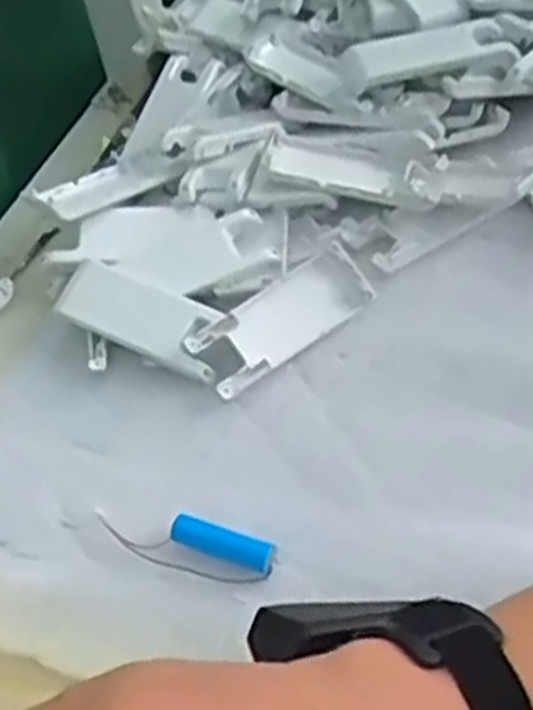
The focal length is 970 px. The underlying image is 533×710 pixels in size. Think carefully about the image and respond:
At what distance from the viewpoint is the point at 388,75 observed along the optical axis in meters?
0.605

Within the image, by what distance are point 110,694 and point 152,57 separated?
20.39 inches

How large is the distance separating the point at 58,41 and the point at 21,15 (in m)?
0.051

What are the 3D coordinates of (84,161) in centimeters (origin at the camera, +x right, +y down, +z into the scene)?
(-13.1, -13.9, 71.1)

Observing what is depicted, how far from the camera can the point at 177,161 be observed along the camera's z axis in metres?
0.595

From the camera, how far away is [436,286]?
1.825 ft

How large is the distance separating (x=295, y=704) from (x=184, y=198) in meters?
0.361

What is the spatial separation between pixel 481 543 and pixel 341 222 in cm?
22.4

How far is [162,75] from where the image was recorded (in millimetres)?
652

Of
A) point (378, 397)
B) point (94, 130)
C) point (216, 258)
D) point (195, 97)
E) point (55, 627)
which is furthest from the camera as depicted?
point (94, 130)

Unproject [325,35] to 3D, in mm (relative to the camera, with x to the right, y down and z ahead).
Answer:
(38, -205, 649)

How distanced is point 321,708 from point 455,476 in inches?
8.49

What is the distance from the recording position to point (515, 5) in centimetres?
62.1

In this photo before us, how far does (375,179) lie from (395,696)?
1.192ft

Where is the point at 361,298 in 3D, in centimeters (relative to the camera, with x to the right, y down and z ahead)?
(5.2, -3.0, 54.1)

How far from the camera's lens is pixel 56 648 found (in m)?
0.430

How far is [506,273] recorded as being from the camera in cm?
55.3

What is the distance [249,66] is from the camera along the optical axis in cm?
64.1

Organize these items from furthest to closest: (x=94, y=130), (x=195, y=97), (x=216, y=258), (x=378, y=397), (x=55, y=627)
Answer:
(x=94, y=130), (x=195, y=97), (x=216, y=258), (x=378, y=397), (x=55, y=627)

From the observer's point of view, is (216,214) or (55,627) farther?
(216,214)

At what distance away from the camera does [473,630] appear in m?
0.303

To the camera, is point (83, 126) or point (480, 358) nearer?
point (480, 358)

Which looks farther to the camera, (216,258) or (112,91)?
(112,91)
